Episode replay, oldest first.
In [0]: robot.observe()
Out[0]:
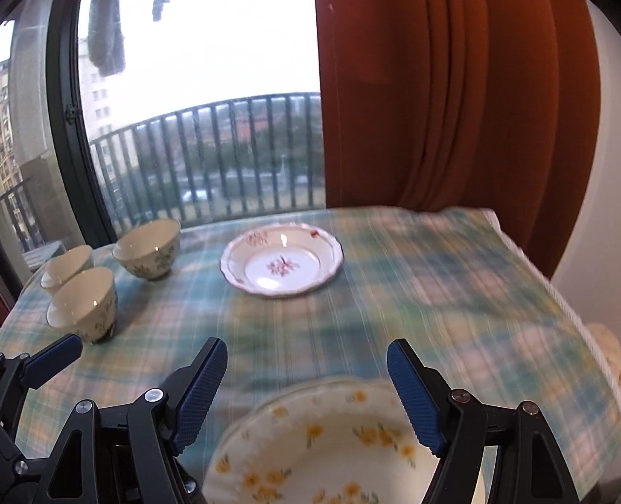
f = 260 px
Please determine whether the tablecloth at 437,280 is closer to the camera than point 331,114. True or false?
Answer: true
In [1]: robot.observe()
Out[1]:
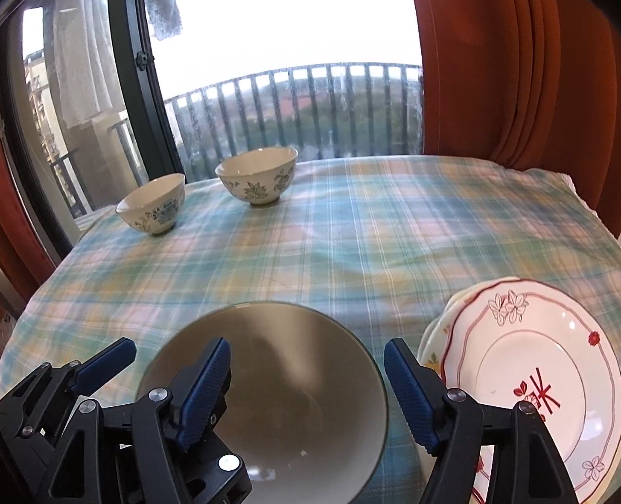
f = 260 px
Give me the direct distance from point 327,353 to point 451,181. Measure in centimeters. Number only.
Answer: 40.9
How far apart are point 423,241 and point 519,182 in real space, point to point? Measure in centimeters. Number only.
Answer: 34.9
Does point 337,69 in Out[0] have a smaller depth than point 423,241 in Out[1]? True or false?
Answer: false
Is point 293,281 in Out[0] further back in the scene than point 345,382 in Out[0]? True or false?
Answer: true
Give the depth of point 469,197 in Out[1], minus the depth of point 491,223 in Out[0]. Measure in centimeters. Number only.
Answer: -10.5
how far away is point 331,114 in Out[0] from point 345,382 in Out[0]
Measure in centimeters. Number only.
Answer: 44.5
